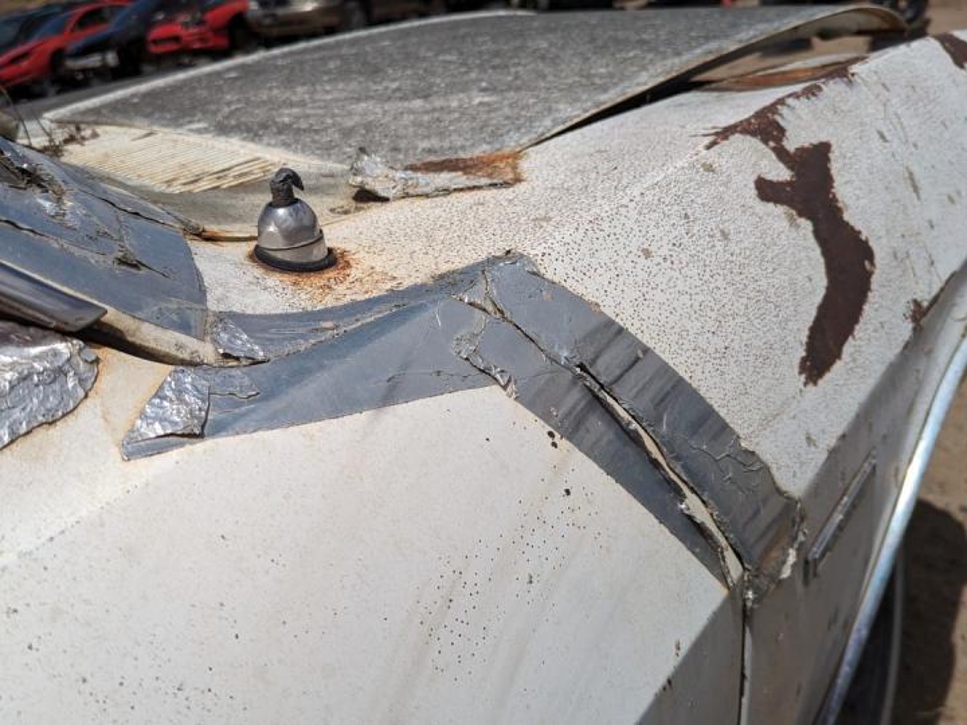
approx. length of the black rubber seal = 48 mm
